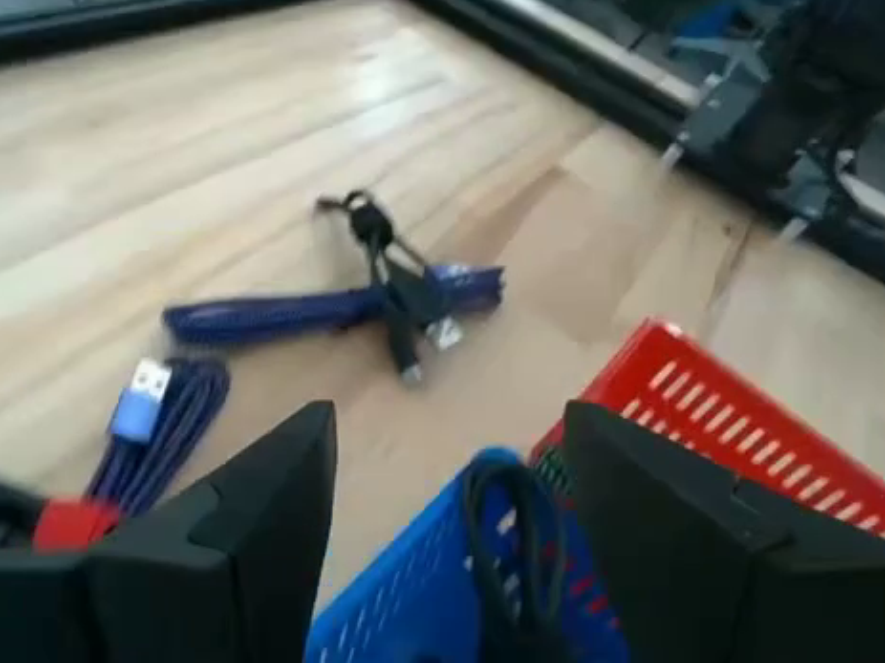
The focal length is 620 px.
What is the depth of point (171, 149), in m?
0.336
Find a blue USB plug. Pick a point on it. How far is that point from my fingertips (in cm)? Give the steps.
Where the fingertips would meet: pixel (456, 434), depth ≈ 11.0 cm
Blue USB plug: pixel (132, 425), depth ≈ 20.7 cm
Ahead = object depth − fingertip depth = 20.7 − 11.0 = 9.7 cm
Right of the fingertips ≈ -9.9 cm
Down from the fingertips ≈ 1.4 cm
Straight-line distance = √(ahead² + right² + down²) = √(9.7² + (-9.9)² + 1.4²) = 13.9 cm
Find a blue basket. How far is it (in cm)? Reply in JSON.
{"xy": [400, 618], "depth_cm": 19.6}
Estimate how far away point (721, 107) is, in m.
0.514
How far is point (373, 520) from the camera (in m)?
0.228
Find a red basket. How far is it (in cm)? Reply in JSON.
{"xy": [664, 384], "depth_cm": 26.3}
